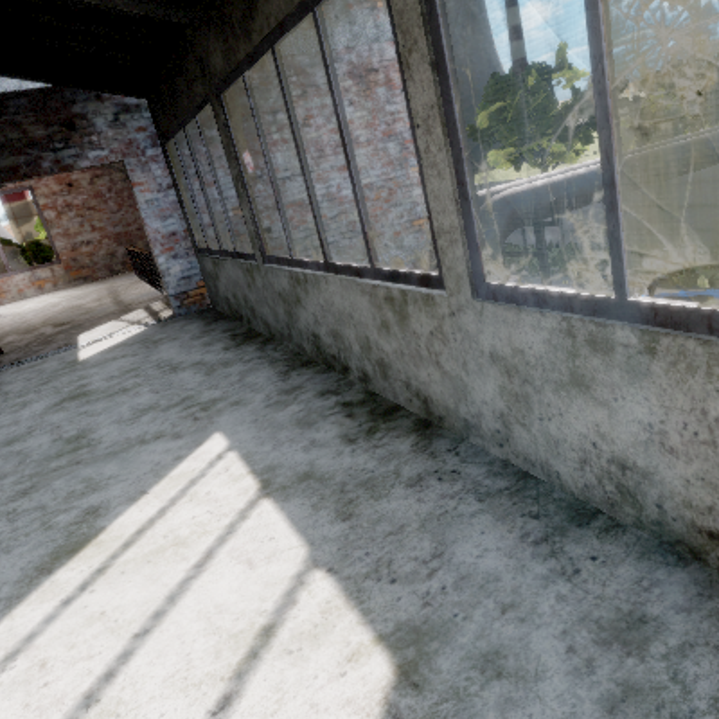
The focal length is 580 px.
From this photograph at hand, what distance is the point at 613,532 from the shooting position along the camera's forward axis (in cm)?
210

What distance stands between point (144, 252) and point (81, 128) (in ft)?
12.3

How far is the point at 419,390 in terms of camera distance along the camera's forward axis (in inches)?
131

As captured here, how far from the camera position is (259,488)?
3.08 metres

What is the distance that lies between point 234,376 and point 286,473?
207 cm

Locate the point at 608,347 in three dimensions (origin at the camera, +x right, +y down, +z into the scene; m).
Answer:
(0.85, -0.04, 1.90)

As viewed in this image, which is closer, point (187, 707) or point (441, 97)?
point (187, 707)

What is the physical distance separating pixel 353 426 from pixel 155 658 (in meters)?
1.69

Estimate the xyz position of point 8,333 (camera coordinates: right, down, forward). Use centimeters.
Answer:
(-631, -49, 1073)

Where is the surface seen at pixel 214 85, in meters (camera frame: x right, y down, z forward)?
(-1.20, -2.30, 4.80)

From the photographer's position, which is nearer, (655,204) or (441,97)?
(441,97)

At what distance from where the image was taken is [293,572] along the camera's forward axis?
2.35 meters

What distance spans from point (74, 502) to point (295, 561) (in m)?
1.73

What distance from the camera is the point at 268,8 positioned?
3.36 meters

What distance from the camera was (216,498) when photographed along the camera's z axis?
10.1 ft

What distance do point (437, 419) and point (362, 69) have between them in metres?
7.46

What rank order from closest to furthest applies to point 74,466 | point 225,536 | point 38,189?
1. point 225,536
2. point 74,466
3. point 38,189

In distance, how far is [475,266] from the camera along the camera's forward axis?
2461 millimetres

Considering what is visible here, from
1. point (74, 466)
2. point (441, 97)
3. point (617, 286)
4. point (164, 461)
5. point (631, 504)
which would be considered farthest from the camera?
point (74, 466)

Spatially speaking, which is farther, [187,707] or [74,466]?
[74,466]

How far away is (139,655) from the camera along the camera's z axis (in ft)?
7.01

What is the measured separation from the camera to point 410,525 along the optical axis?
8.03 ft

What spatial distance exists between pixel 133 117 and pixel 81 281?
10.7 meters
